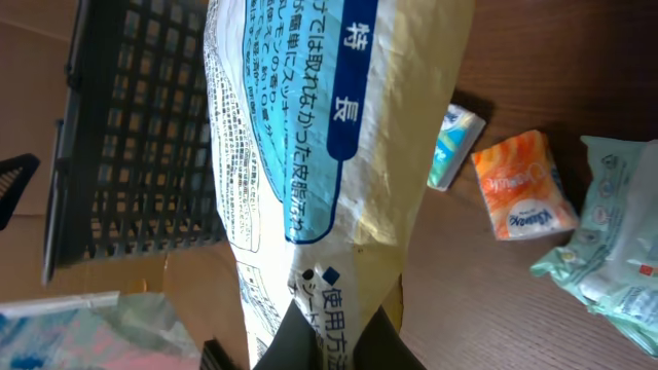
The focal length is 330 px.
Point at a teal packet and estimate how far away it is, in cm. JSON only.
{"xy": [601, 267], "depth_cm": 20.2}
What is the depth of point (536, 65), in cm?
27.0
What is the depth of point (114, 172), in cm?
40.8
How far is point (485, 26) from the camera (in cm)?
30.4
